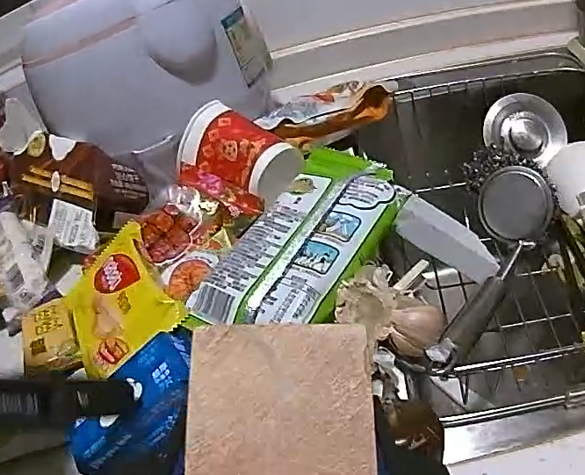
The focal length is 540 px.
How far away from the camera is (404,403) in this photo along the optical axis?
21.5cm

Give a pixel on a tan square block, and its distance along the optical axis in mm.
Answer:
(281, 411), 94 mm

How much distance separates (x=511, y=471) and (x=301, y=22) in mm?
514

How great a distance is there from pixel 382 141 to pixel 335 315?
26.1 cm

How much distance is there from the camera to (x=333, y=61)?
58.8cm

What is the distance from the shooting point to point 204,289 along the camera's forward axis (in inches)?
11.35

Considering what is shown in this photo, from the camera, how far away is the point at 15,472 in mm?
268

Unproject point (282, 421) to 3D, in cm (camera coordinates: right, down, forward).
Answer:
(-0.2, 3.3, 9.3)

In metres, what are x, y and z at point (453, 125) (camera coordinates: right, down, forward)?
(0.156, -0.110, 0.502)

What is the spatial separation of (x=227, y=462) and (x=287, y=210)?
226 millimetres

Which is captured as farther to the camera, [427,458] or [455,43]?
[455,43]

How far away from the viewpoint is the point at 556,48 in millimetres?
525

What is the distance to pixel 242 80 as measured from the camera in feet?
1.44

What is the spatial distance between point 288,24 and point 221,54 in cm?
19.5

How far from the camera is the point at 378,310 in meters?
0.25

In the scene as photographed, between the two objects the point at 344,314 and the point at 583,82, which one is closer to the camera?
the point at 344,314

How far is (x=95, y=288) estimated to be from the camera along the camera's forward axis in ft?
1.12

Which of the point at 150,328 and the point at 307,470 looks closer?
the point at 307,470
